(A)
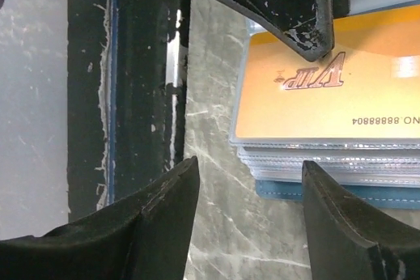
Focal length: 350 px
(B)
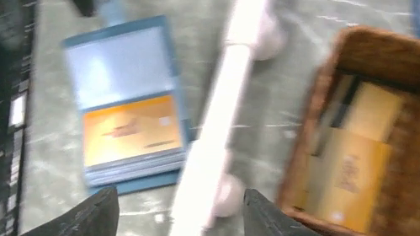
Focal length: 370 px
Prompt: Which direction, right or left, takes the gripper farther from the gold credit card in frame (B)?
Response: right

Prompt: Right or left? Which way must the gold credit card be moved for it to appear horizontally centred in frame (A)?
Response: left

